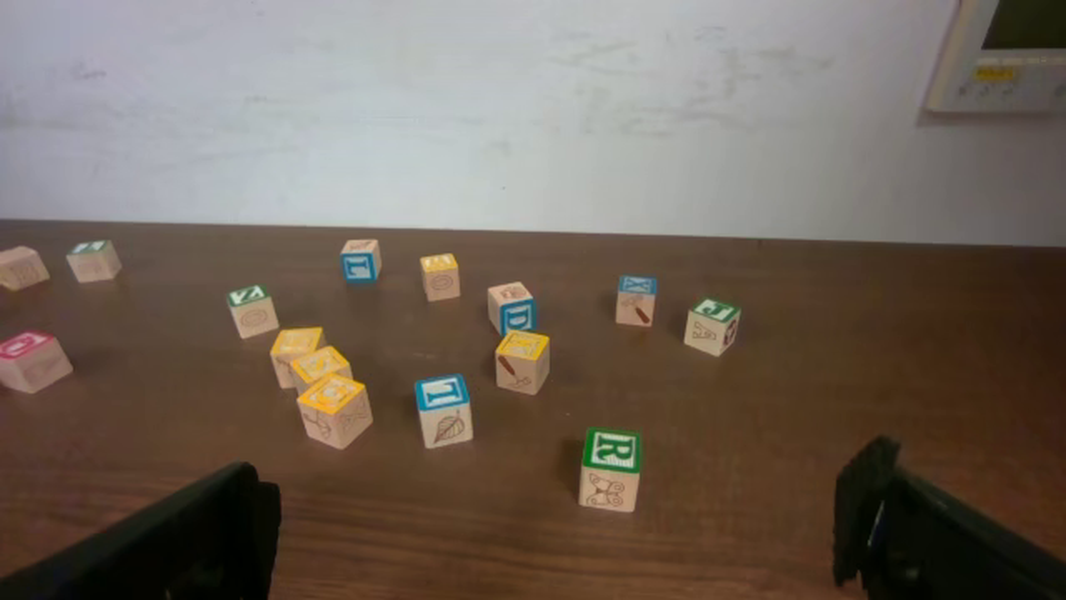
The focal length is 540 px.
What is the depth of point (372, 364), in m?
0.409
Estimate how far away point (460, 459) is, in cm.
32.6
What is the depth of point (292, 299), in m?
0.497
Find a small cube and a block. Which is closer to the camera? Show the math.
Small cube: pixel (712, 324), depth ≈ 40.6 cm
Block: pixel (612, 459), depth ≈ 28.4 cm
Depths: 28.4 < 40.6
Closer to the camera: block
